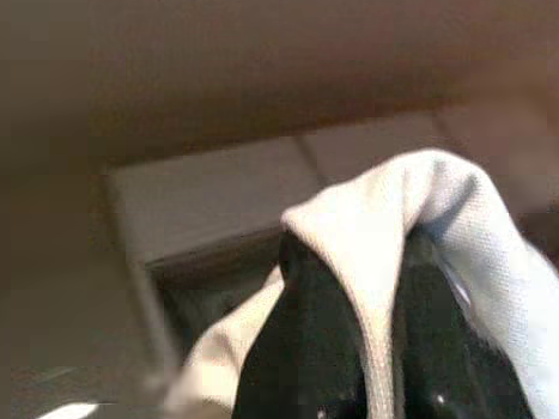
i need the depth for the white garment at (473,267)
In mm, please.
89 mm
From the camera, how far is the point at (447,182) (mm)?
90 mm
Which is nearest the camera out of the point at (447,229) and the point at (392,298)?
the point at (392,298)
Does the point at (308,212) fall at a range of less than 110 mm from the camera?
yes
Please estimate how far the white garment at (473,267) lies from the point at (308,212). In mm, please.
33 mm
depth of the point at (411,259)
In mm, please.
77 mm
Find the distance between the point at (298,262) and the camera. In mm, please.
77 mm
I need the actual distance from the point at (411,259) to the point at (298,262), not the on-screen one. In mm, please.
18 mm
